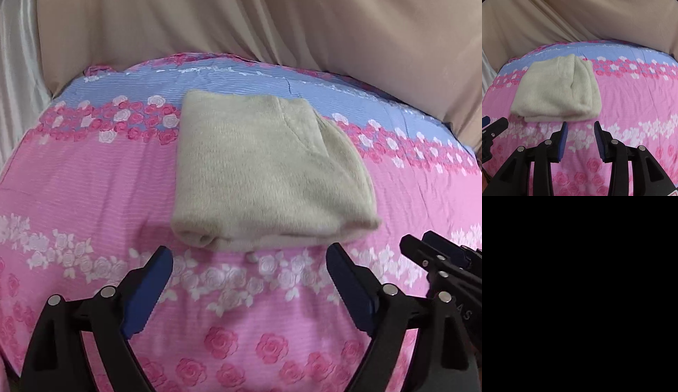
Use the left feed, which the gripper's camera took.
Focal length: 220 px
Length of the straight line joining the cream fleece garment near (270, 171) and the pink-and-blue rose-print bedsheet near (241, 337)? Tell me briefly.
About 18.1 cm.
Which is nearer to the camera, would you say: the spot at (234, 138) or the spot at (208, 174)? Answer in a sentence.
The spot at (208, 174) is the nearer one.
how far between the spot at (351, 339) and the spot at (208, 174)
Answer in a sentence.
That's roughly 26.2 cm.
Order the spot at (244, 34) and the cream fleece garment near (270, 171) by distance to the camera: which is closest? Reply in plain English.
The cream fleece garment near (270, 171), by the look of it.
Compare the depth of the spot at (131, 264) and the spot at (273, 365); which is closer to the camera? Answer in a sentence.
The spot at (273, 365) is closer to the camera.
